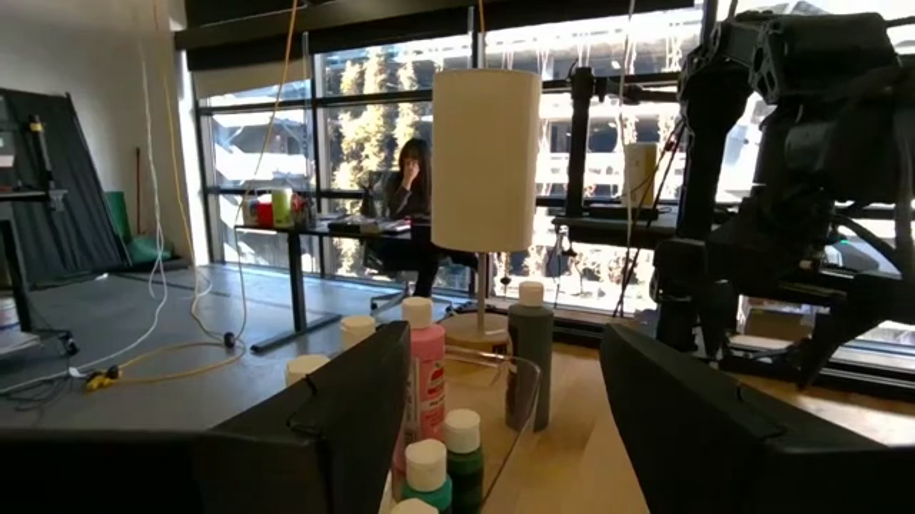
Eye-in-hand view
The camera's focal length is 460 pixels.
**Please, the length of the white lamp near (483, 99)? Use cm. Just the number.**
29.7

**Would you mind estimating how wide the white lamp near (483, 99) is? Use cm. Just the number.**
14.7

**From where this photo was taken, how far away is the white lamp near (483, 99)? Use cm. Just the number.**
60.8

